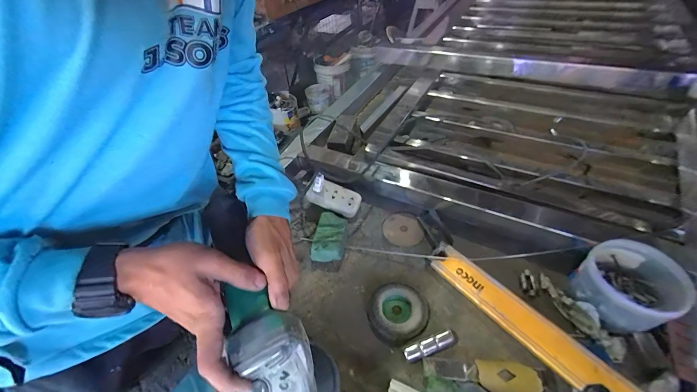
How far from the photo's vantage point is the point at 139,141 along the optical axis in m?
0.258

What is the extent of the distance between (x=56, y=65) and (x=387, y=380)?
482mm

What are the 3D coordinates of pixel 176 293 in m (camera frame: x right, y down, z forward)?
(-0.153, 0.087, 0.260)

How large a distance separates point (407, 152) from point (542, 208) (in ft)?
0.974

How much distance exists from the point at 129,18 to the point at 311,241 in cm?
43.9

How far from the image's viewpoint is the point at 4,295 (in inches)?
8.45

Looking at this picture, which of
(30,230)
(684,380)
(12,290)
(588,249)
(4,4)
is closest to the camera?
(4,4)

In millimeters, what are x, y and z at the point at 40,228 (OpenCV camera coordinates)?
(-272, 29, 259)

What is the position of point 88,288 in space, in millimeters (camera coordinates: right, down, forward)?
(-211, 75, 238)

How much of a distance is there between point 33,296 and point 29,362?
0.194 meters

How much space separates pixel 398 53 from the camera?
112.5 cm

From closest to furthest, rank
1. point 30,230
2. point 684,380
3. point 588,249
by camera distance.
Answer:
point 30,230 → point 684,380 → point 588,249

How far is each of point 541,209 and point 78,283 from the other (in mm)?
641

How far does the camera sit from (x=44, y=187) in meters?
0.238

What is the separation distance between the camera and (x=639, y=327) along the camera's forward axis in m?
0.399

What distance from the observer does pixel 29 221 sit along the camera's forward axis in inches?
9.88

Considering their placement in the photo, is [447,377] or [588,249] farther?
[588,249]

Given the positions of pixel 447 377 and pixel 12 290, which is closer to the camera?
pixel 12 290

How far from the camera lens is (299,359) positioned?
0.931 ft

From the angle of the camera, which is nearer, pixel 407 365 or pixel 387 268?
pixel 407 365

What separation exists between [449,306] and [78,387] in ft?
1.741

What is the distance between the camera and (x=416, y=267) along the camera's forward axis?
1.778 ft

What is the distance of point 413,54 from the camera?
42.90 inches
